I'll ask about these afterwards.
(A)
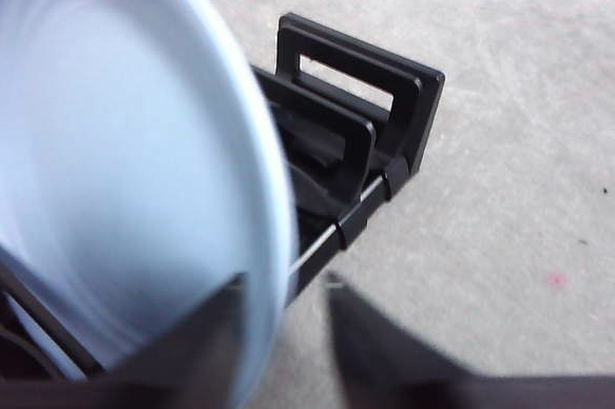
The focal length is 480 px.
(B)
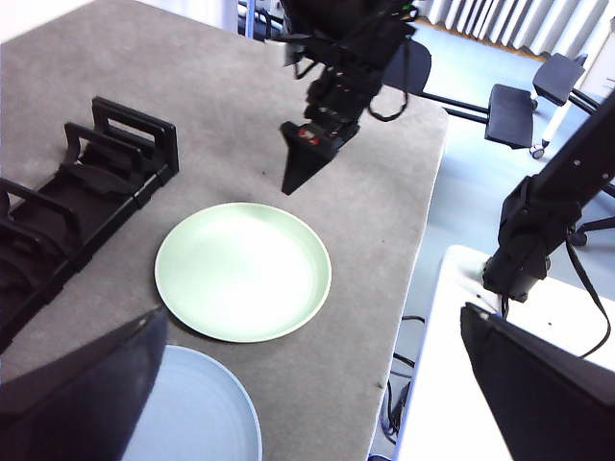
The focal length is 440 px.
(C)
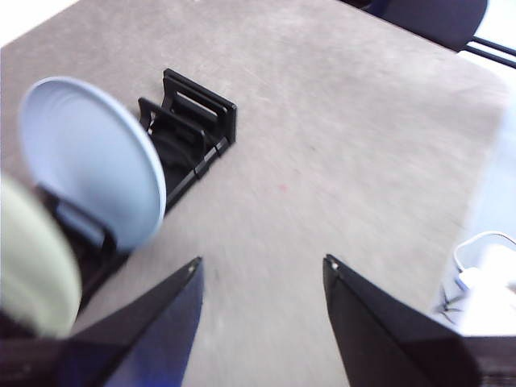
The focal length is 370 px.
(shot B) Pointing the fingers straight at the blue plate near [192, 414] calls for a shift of 11.3 cm left and 23.0 cm down.
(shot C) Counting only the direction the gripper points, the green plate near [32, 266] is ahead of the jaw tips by 20.1 cm.
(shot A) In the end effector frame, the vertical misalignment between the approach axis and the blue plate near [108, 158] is 1.8 cm up.
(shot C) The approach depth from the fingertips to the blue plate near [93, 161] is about 28.1 cm.
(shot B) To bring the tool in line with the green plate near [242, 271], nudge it left.
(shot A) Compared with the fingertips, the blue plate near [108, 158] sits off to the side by 6.9 cm left.
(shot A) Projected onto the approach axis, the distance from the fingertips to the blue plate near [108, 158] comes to 6.5 cm.
